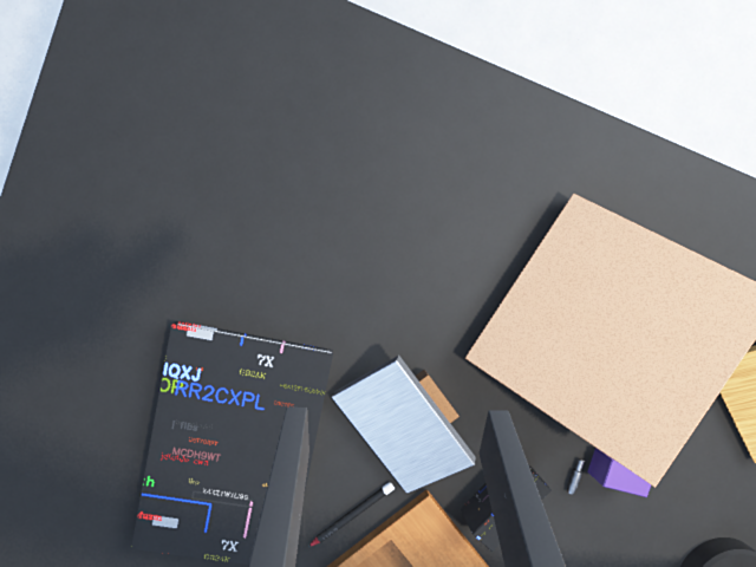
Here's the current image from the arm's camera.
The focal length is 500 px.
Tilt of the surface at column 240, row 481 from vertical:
90°
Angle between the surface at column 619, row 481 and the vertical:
90°
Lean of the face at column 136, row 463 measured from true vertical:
90°
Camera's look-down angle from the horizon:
82°
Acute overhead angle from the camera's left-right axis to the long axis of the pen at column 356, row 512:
36°
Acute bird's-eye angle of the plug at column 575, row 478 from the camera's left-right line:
73°
